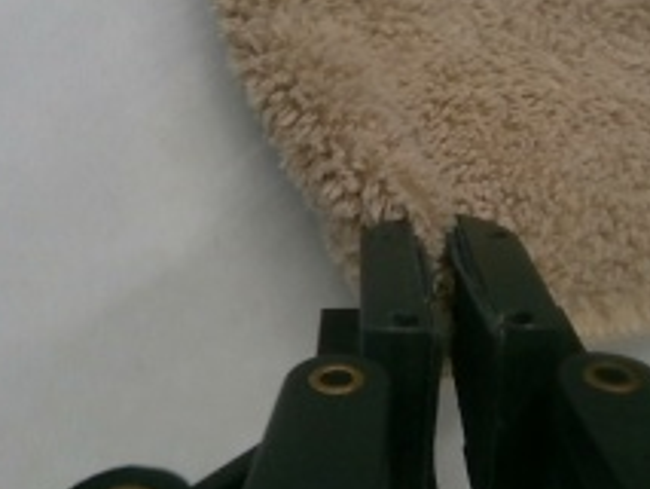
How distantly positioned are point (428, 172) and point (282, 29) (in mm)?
42

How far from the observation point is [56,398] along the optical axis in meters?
0.12

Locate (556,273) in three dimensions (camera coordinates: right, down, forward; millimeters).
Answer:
(45, 6, 125)

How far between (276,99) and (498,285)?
62 millimetres

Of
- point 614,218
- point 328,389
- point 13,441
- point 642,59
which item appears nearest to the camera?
point 328,389

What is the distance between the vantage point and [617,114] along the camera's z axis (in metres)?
0.15

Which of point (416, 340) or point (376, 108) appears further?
point (376, 108)

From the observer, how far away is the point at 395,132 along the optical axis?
0.13 meters

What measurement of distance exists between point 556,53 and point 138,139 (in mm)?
101

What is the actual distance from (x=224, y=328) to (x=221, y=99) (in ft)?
0.17

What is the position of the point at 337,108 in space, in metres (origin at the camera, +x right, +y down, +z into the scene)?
(0.003, -0.027, 0.129)

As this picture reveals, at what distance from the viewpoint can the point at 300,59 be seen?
13.3 centimetres

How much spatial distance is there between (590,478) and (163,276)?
91 millimetres

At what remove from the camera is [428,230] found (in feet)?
0.40

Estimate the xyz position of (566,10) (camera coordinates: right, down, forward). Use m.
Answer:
(0.062, -0.060, 0.165)

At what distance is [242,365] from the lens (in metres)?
0.13

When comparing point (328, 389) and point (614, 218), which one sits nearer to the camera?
point (328, 389)

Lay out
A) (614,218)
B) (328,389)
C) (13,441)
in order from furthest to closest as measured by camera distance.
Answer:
(614,218) > (13,441) > (328,389)

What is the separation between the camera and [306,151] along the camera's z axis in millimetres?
121

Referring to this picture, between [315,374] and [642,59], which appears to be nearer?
[315,374]

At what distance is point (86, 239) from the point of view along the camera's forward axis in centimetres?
13.1

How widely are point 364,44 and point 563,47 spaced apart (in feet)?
0.17

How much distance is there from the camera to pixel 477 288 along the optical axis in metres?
0.09
